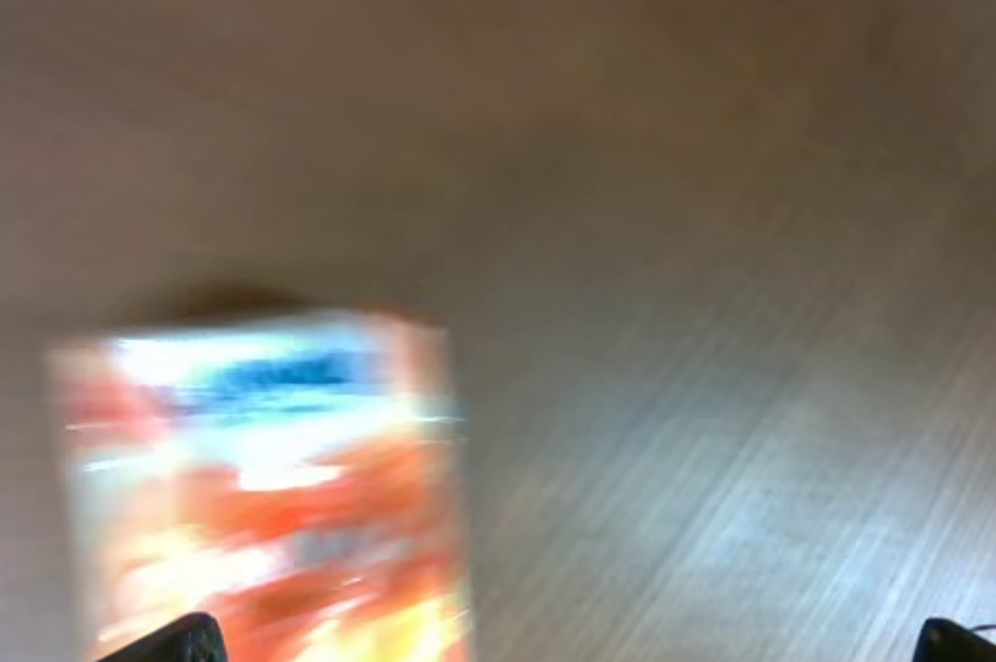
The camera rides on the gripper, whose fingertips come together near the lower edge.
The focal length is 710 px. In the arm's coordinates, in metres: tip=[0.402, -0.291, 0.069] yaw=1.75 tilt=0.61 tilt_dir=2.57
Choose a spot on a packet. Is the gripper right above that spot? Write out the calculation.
Packet: at (259, 443)
Where the gripper would land: (443, 555)
Offset right in the image ≈ -0.036 m
Offset up in the image ≈ 0.025 m
Image right, in the arm's axes = (cos(yaw), sin(yaw)) = (cos(1.75), sin(1.75)) = (-0.178, 0.984)
Image up, in the arm's axes = (-sin(yaw), cos(yaw)) = (-0.984, -0.178)
Move = offset right * image right + offset up * image up = -0.036 * (-0.178, 0.984) + 0.025 * (-0.984, -0.178) = (-0.018, -0.040) m
Goal = tip + move = (0.402, -0.291) + (-0.018, -0.040) = (0.384, -0.331) m
Length of the move = sqrt((-0.018)^2 + (-0.040)^2) = 0.044 m
Lined up (within 0.02 m)? 0.044 >= 0.02, so no
